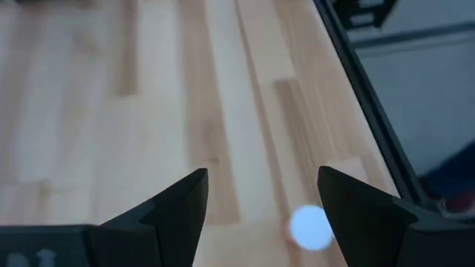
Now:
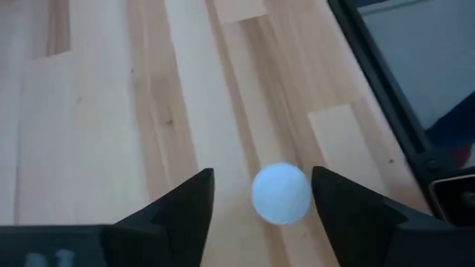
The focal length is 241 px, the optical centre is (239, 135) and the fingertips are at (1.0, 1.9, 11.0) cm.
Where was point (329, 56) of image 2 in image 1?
[345, 116]
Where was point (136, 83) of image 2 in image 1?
[188, 126]
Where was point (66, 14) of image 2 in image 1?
[135, 62]
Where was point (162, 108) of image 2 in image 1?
[209, 148]
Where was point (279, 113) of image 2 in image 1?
[304, 162]
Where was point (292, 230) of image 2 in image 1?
[310, 256]
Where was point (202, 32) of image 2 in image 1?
[244, 89]
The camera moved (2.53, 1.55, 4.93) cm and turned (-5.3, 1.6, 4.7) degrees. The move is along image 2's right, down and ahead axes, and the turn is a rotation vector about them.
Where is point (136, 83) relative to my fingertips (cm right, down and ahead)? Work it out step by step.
Match in image 1: (188, 126)
Lens distortion: small
Without the rotation = (188, 126) rotated by (5.3, -1.6, -4.7) degrees = (179, 108)
Shift in x = 179 - 136 = 43 px
Pixels from centre = 179 - 239 = -60 px
Depth = (focal length * move right - pixels from centre * move ahead) / shift = (241 * 2.53 - (-60) * 4.93) / 43 = (609.73 - (-295.8)) / 43 = 905.53 / 43 = 21.1 cm
Right of the camera = (x - centre x) * depth / focal length = (136 - 239) * 21.1 / 241 = -9.0 cm
Down from the camera = (y - centre y) * depth / focal length = (83 - 135) * 21.1 / 241 = -4.6 cm
Offset = (right, down, depth) - fingertips = (-9.0, -4.6, 21.1) - (1.0, 1.9, 11.0) = (-10.0, -6.5, 10.1) cm
Would closing now pinch that exact spot? no
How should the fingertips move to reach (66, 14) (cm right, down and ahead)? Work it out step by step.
Match in image 1: (135, 62)
Lens distortion: small
Without the rotation = (135, 62) rotated by (5.3, -1.6, -4.7) degrees = (117, 45)
Shift in x = 117 - 66 = 51 px
Pixels from centre = 117 - 239 = -122 px
Depth = (focal length * move right - pixels from centre * move ahead) / shift = (241 * 2.53 - (-122) * 4.93) / 51 = (609.73 - (-601.46)) / 51 = 1211.19 / 51 = 23.7 cm
Right of the camera ~ -17.3 cm
Down from the camera ~ -12.1 cm
Offset = (right, down, depth) - fingertips = (-17.3, -12.1, 23.7) - (1.0, 1.9, 11.0) = (-18.3, -14.0, 12.7) cm
Would closing now pinch that exact spot? no
